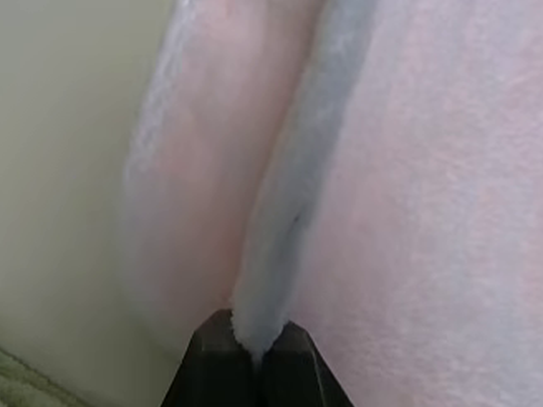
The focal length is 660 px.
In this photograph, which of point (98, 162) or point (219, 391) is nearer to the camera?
point (219, 391)

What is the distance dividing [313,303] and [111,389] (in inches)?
2.75

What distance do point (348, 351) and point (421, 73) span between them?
0.063 metres

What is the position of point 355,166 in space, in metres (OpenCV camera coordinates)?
(0.018, -0.008, 0.147)

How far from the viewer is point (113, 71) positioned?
0.193 m

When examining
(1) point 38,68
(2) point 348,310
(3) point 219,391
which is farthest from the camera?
(1) point 38,68

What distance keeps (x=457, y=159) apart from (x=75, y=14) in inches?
4.82

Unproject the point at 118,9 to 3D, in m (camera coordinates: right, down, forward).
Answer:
(-0.046, -0.058, 0.197)

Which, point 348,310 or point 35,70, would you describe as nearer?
point 348,310

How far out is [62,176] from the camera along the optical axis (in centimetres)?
19.1

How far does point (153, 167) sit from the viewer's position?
0.610ft

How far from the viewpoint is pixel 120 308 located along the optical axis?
0.181 metres

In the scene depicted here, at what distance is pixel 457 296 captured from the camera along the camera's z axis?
0.142 meters

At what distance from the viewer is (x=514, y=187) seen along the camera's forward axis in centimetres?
14.6

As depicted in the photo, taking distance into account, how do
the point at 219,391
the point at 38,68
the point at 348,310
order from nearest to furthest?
the point at 219,391, the point at 348,310, the point at 38,68

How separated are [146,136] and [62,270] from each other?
0.047 meters

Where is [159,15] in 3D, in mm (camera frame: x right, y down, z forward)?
(-33, -55, 194)

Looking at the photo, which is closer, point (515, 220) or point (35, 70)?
point (515, 220)

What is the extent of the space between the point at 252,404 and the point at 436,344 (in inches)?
2.61

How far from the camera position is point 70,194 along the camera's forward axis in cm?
18.9

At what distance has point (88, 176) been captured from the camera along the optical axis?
0.189m

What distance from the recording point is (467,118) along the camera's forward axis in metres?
0.149
